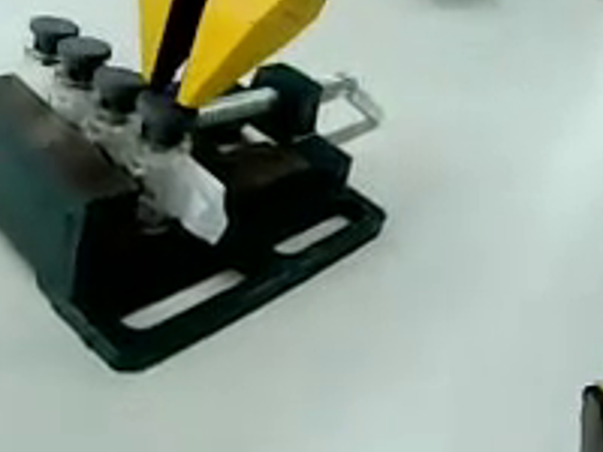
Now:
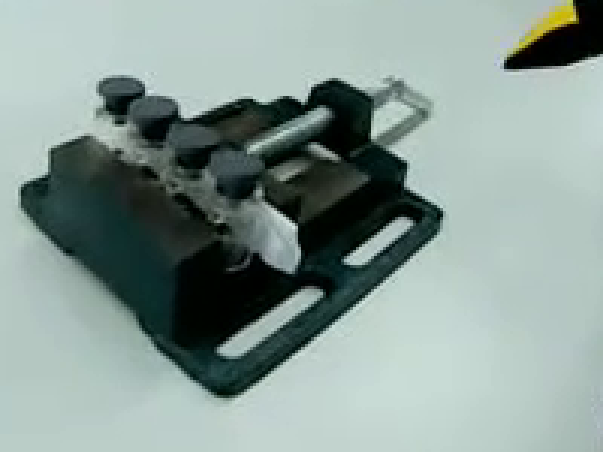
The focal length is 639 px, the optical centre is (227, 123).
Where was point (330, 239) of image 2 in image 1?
[260, 219]
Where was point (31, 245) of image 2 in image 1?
out of view
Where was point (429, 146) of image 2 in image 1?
[374, 155]
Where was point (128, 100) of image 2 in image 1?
[59, 39]
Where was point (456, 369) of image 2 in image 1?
[391, 374]
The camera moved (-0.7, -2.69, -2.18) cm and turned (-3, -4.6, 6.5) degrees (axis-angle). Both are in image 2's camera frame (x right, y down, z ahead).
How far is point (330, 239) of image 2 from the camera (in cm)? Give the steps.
In image 1: (260, 219)
Lens distortion: small
Without the rotation = (260, 219) rotated by (3, 4.6, -6.5) degrees = (320, 178)
Shift in y = 178 - 239 = -61 px
Pixels from centre = 178 - 123 = 55 px
Depth = (focal length * move down - pixels from centre * move ahead) / shift = (639 * (-2.69) - 55 * (-2.18)) / (-61) = (-1718.91 - (-119.9)) / (-61) = -1599.01 / (-61) = 26.2 cm
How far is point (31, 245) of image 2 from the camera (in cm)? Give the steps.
In image 1: out of view, so can't triangulate
Estimated depth: about 25.8 cm
